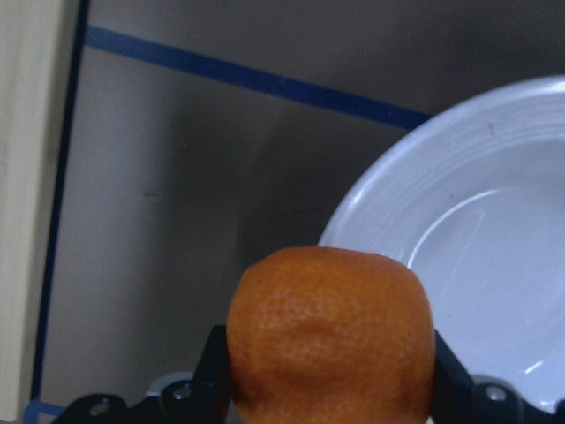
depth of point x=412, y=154 17.8 centimeters
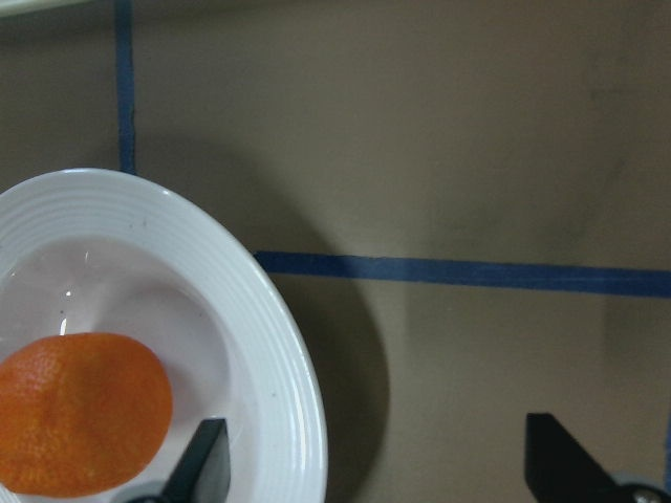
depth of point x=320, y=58 20.3 centimeters
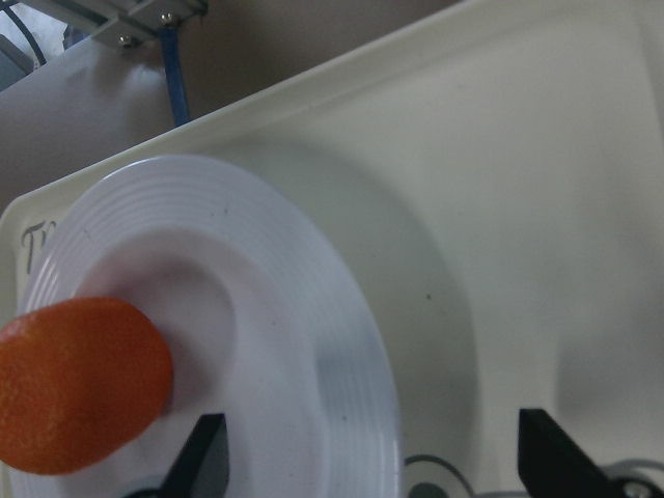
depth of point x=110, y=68 27.8 centimeters
